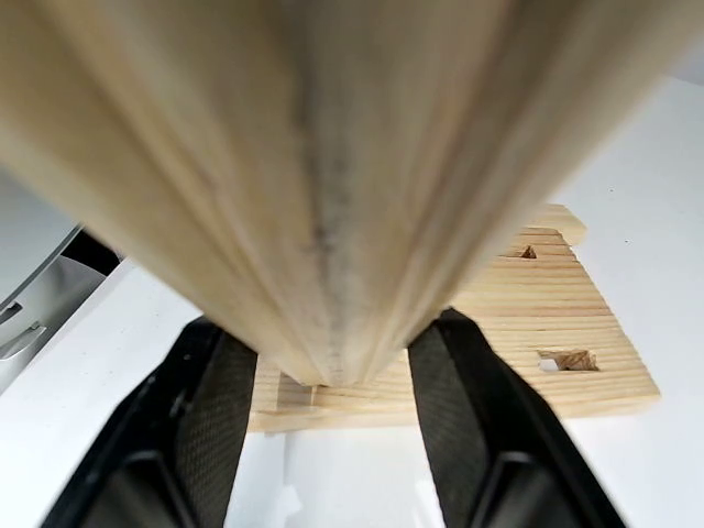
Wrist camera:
Checking the point at (x=609, y=18) against the point at (x=332, y=396), the farther from the camera turns out to be the point at (x=332, y=396).
Measured from the camera, the point at (x=670, y=163) is 343 millimeters away.
The straight-line distance between the point at (x=608, y=330) and the point at (x=332, y=396) is 154 millimeters.
